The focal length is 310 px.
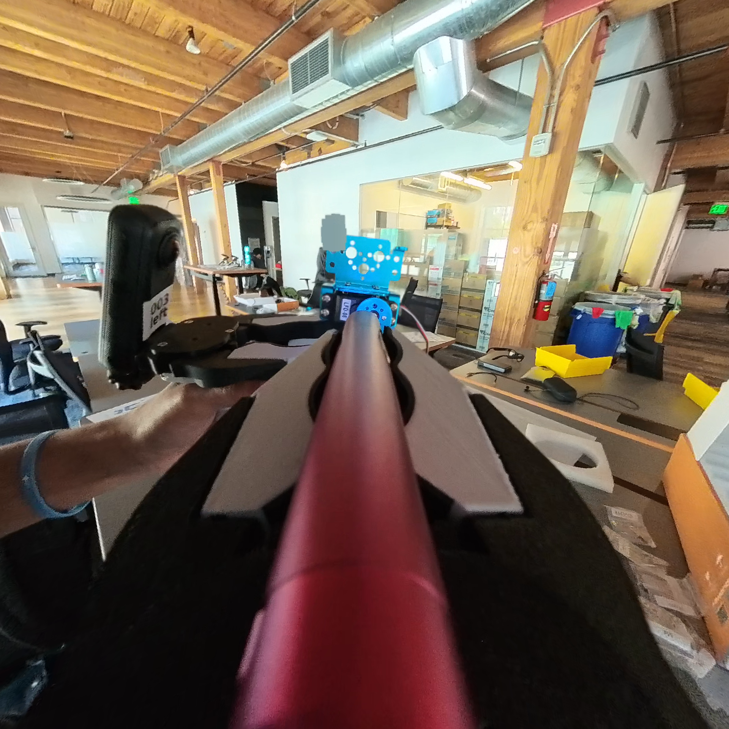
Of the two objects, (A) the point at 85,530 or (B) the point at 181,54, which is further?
(B) the point at 181,54

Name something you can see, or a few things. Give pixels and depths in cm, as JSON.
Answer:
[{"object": "red electric screwdriver", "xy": [355, 493], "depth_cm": 5.2}]

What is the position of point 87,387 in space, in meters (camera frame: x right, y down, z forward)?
(-1.292, 0.107, 1.429)

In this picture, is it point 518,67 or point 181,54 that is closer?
point 518,67

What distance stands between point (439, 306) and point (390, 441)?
110.30 inches

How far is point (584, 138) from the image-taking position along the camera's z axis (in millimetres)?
3102

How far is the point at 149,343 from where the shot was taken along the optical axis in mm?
211

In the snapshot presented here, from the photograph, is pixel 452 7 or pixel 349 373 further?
pixel 452 7

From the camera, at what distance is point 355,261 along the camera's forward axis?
234 millimetres

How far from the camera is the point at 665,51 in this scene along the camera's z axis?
329.2 centimetres

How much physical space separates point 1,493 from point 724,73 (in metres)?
6.814

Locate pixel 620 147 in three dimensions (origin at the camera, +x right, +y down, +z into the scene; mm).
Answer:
(2666, -2259, 3184)

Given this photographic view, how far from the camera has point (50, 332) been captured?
410.7 cm

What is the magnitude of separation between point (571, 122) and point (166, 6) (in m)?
3.236

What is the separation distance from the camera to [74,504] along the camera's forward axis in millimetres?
223

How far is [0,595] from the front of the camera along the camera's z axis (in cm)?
65.0

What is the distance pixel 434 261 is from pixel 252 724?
5129mm

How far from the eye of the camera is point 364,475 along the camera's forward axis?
56 millimetres
